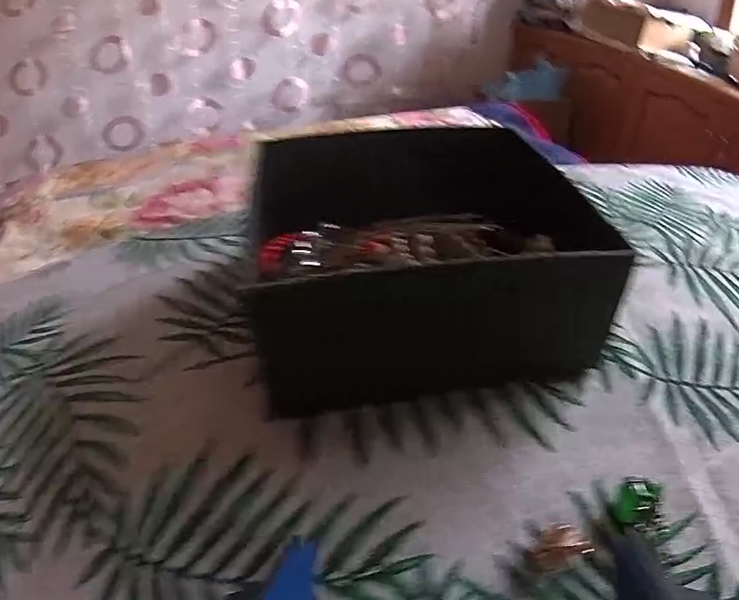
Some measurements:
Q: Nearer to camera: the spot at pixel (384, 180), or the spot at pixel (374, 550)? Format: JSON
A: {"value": "spot at pixel (374, 550)"}
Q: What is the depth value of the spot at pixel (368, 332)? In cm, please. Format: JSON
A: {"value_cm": 15.9}
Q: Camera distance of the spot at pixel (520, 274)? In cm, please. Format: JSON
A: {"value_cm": 15.4}
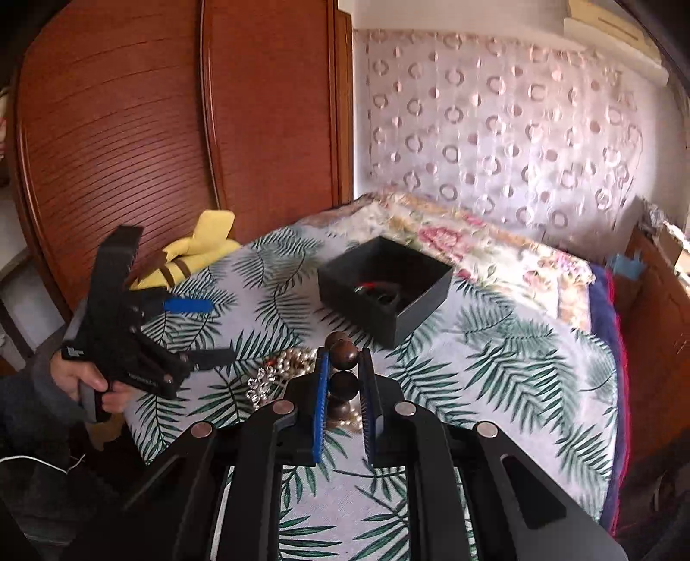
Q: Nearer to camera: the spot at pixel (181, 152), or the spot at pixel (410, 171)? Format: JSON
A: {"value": "spot at pixel (181, 152)"}
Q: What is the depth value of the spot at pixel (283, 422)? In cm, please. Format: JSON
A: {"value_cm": 7.3}
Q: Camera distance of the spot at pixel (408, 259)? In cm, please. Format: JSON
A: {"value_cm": 36.9}
